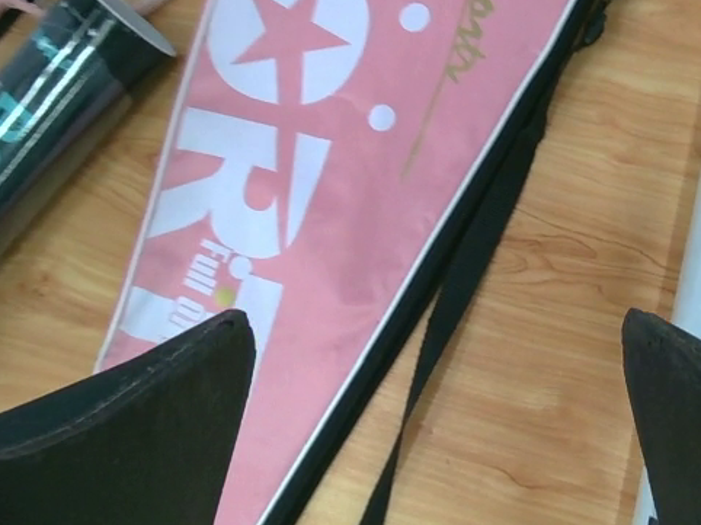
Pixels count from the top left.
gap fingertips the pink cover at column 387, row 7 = 10.7 inches
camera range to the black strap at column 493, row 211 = 13.6 inches
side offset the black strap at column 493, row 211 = 1.4 inches right
